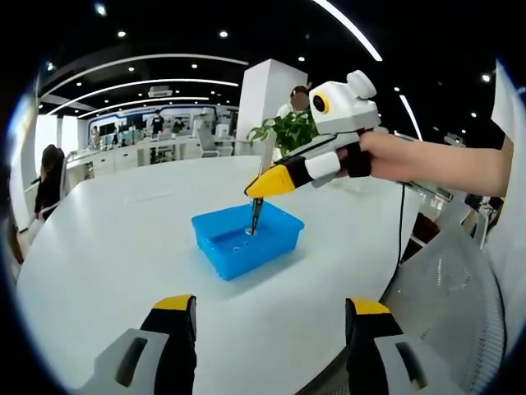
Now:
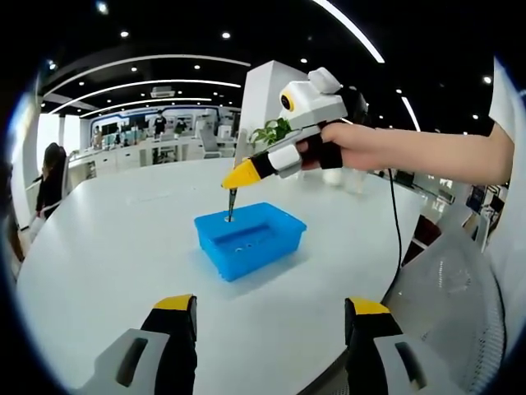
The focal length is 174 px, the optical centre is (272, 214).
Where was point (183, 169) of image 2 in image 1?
[181, 169]
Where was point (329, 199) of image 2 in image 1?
[327, 197]
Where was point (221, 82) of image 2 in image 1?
[219, 81]
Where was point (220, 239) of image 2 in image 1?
[218, 238]
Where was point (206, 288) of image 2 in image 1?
[204, 287]
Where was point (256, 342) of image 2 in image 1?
[255, 341]
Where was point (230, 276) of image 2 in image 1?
[228, 275]
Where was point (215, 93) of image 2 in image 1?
[213, 92]
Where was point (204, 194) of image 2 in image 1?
[201, 193]
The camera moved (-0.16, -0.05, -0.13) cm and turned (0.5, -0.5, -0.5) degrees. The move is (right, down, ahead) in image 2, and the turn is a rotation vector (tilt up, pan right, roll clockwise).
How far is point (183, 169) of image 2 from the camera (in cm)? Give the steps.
Match in image 1: (181, 169)
Lens distortion: too large to triangulate
Estimated depth ≈ 77.7 cm
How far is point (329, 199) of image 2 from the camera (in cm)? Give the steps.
Match in image 1: (327, 197)
Lens distortion: small
With the camera's turn undone = (327, 197) rotated by (-0.5, 0.5, 0.5) degrees = (329, 199)
Disparity in x = 329 - 329 = 0 px, too small to triangulate
Estimated depth ≈ 61.8 cm
